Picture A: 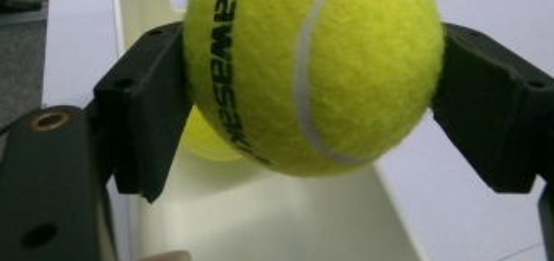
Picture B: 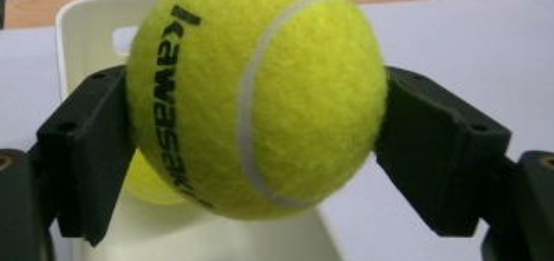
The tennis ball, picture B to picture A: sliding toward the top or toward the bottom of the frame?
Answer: Toward the top.
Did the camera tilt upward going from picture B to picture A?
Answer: No.
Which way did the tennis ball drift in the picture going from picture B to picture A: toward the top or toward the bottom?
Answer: Toward the top.
